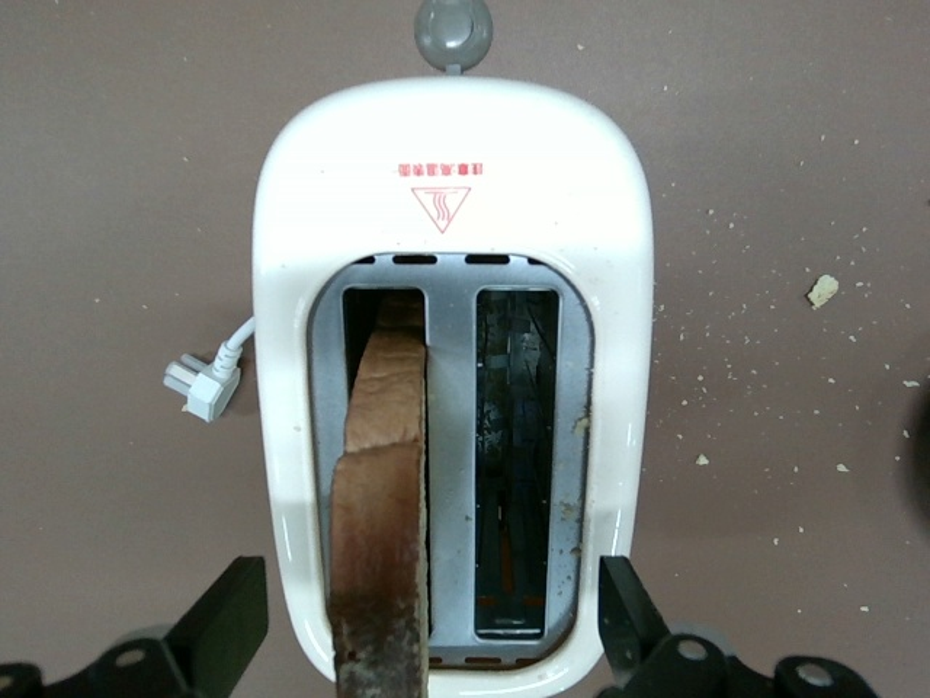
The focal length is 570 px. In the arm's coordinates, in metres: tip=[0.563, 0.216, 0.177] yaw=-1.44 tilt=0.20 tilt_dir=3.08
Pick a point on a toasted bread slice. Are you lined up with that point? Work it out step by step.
Toasted bread slice: pixel (382, 524)
Spot straight below the gripper: (434, 568)
Error right in the image ≈ -0.006 m
Error up in the image ≈ 0.037 m
Image right, in the arm's axes = (cos(yaw), sin(yaw)) = (cos(-1.44), sin(-1.44)) = (0.130, -0.991)
Image up, in the arm's axes = (-sin(yaw), cos(yaw)) = (0.991, 0.130)
Move = error right × image right + error up × image up = -0.006 × (0.130, -0.991) + 0.037 × (0.991, 0.130) = (0.036, 0.011) m
New position = tip + move = (0.563, 0.216) + (0.036, 0.011) = (0.599, 0.227) m
Distance to move = √(0.036² + 0.011²) = 0.038 m
Lined up (within 0.02 m)? 0.038 ≥ 0.02, so no
